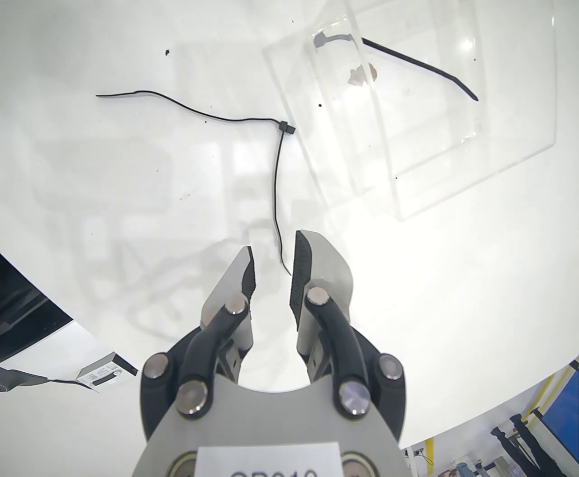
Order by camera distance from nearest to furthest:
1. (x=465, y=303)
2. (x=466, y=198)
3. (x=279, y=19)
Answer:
(x=279, y=19)
(x=466, y=198)
(x=465, y=303)

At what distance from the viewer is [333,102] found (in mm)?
114

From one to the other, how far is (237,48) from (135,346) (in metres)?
0.206

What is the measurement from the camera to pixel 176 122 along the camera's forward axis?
0.350 feet

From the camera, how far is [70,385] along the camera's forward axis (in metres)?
1.011

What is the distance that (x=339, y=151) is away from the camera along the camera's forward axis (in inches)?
4.97

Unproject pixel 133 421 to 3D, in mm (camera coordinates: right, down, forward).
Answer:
(-891, 1072, 1229)

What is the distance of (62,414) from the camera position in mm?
1101

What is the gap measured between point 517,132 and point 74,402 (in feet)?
6.048

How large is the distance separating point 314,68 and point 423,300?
0.667 ft

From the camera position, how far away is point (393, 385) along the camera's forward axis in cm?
6.4

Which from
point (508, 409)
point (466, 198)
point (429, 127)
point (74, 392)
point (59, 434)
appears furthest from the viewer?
point (508, 409)

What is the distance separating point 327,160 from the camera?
0.127 metres

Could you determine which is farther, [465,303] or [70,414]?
[70,414]

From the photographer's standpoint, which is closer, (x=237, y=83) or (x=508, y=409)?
(x=237, y=83)

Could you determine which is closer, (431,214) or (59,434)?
(431,214)

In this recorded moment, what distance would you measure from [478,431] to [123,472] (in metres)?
3.786

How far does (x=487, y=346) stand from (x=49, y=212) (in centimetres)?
43.7

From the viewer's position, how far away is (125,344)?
16.4cm

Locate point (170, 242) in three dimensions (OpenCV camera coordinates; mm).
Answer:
(-70, 3, 134)

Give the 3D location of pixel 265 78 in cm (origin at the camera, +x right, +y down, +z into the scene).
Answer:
(-1.0, -7.8, 10.4)

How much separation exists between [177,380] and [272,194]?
98 mm

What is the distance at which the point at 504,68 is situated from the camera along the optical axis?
11.7 centimetres
